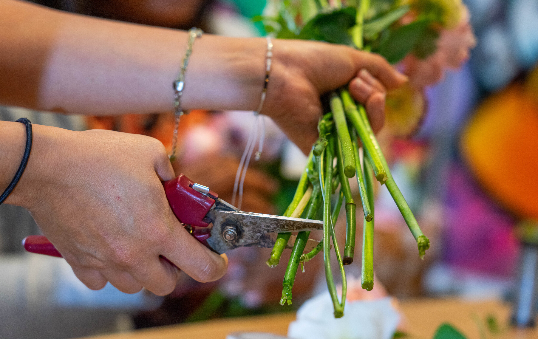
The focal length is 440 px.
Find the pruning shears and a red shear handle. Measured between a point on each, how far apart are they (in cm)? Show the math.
Pruning shears: at (212, 221), depth ≈ 28.2 cm
Red shear handle: at (179, 204), depth ≈ 27.1 cm
Gap in the image plane ≈ 2.2 cm
Depth gap = 28.2 − 27.1 = 1.1 cm
Straight-line distance = √(gap in the image plane² + depth gap²) = √(2.2² + 1.1²) = 2.5 cm
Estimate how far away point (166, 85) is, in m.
0.381
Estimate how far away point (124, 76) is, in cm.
37.8
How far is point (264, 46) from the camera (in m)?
0.386
